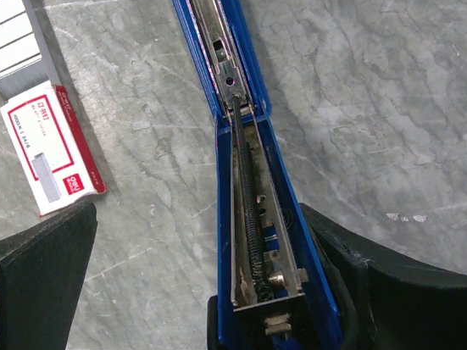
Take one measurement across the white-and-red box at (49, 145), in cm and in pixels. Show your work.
Actual size ≈ 3.8 cm
Opposite edges: (19, 158), (82, 133)
Size in pixels = √((82 - 19)² + (158 - 133)²) = 68 px
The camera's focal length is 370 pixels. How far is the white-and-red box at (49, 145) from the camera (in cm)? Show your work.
Distance from the camera = focal length · actual size / size in pixels = 370 · 3.8 / 68 = 20.7 cm
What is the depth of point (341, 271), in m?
0.091
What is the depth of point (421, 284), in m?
0.063
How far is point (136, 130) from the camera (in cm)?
21.8
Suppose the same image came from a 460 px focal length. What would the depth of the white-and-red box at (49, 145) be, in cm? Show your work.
Distance from the camera = focal length · actual size / size in pixels = 460 · 3.8 / 68 = 25.7 cm
